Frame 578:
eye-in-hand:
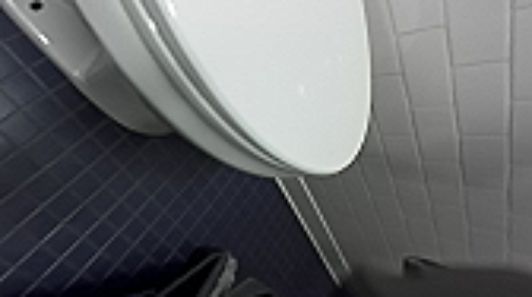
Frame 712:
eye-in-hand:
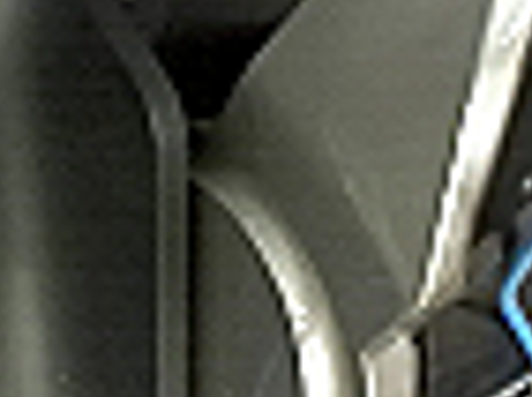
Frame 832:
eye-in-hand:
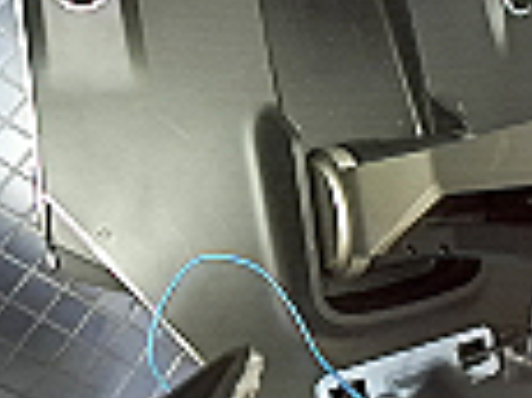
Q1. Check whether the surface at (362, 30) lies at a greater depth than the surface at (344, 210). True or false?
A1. true

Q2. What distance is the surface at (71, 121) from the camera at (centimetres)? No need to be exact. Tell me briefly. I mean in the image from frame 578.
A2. 57 cm from the camera.

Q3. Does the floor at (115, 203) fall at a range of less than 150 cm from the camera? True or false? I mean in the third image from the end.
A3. true

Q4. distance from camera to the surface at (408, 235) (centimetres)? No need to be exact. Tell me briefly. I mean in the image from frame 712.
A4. Close to 16 cm.

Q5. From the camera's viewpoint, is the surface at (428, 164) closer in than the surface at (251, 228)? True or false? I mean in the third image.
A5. true

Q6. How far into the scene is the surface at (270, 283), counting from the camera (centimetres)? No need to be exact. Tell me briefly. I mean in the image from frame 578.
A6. 101 cm from the camera.

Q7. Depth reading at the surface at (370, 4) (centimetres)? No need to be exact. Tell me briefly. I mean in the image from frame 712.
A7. Roughly 16 cm.

